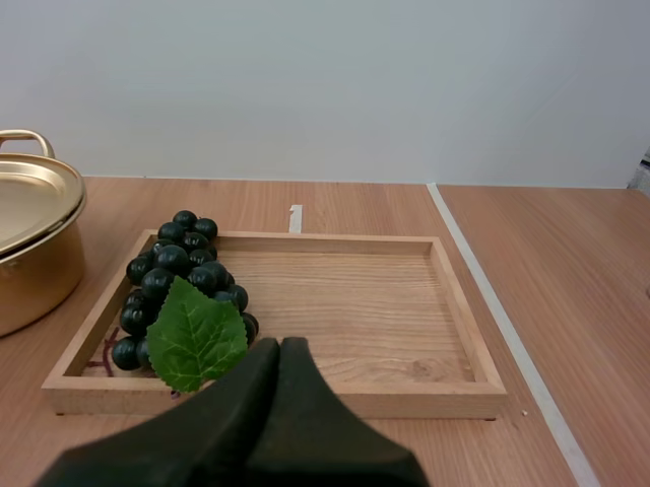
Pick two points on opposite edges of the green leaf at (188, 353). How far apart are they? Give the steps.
Physical size ~ 5.0 cm
Endpoints: (171, 387), (217, 302)
Size in the image = sqrt((217 - 171)**2 + (387 - 302)**2) = 97 px
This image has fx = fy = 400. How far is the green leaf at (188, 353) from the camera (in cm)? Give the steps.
Distance = focal length * physical size / size in the image = 400 * 5.0 / 97 = 20.6 cm
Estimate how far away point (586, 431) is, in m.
0.23
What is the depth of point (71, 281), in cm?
30.3
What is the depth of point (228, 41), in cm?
39.2
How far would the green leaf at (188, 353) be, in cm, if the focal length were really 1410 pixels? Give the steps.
Distance = focal length * physical size / size in the image = 1410 * 5.0 / 97 = 72.7 cm
